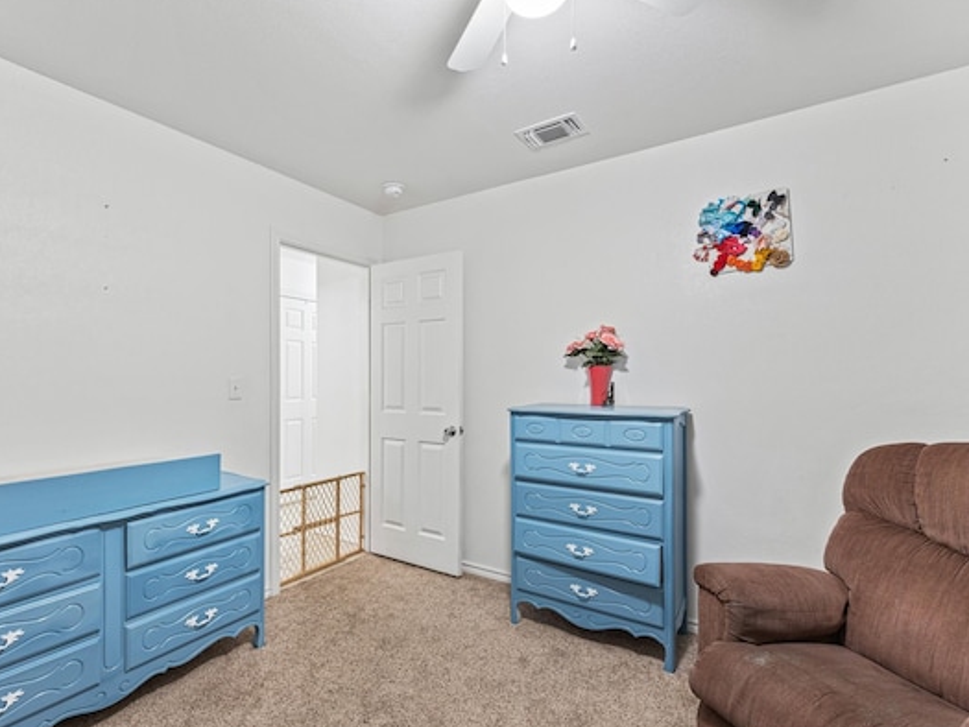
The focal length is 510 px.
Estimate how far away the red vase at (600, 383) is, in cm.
258.4
